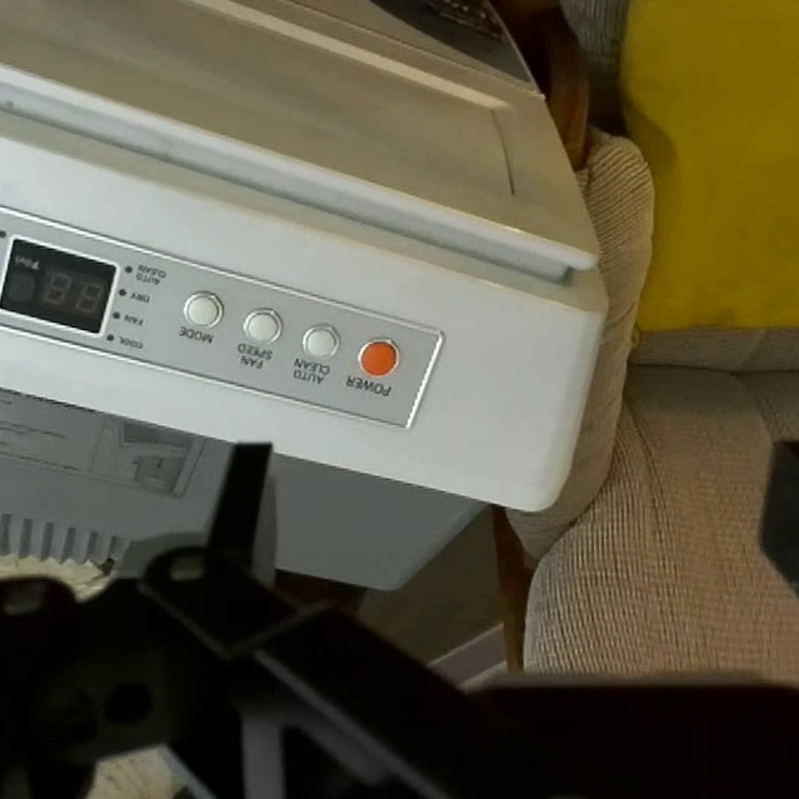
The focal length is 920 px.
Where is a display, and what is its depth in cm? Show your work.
Pixel: (58, 290)
Edges: (5, 273), (108, 300)
Span in pixels = sqrt((108 - 5)^2 + (300 - 273)^2) = 106 px
Real span: about 4.0 cm
Depth = focal length * real span / span in pixels = 920 * 4.0 / 106 = 34.7 cm
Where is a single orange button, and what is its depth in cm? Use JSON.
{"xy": [379, 359], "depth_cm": 39.8}
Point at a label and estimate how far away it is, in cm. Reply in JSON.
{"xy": [30, 424], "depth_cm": 42.3}
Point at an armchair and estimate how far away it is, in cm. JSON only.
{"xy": [674, 523], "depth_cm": 79.5}
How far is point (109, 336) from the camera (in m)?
0.376
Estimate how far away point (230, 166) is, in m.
0.373
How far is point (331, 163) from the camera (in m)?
0.380
